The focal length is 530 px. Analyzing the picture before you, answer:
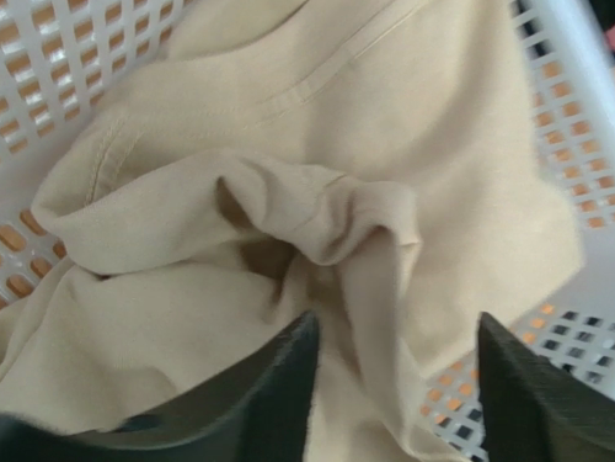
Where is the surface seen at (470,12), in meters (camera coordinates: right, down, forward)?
(0.059, -0.080, 0.190)

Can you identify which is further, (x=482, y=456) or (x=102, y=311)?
(x=482, y=456)

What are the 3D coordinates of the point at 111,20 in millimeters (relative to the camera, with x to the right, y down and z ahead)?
(-53, -58, 161)

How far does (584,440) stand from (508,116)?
0.503 feet

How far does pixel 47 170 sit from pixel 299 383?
5.85 inches

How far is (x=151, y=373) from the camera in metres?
0.161

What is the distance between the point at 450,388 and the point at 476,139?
157mm

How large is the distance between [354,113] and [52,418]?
0.137m

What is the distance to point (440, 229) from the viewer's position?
7.72 inches

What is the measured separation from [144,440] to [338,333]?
0.118 meters

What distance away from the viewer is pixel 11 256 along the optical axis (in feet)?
0.705

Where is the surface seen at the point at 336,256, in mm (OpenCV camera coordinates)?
(10, 8, 168)

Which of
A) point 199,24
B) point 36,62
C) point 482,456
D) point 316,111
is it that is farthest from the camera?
point 482,456

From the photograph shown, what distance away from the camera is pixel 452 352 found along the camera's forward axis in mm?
201

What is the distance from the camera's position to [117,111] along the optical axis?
197 millimetres

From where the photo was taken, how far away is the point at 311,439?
0.178 m

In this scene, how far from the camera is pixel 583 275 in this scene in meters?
0.268

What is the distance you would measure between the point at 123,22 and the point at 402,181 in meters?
0.102

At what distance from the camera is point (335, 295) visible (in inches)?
7.08

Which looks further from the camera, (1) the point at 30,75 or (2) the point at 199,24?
(2) the point at 199,24

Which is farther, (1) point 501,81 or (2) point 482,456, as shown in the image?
(2) point 482,456

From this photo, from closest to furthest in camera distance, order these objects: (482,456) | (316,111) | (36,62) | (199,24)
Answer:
(36,62) < (199,24) < (316,111) < (482,456)

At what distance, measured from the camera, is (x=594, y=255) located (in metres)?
0.263
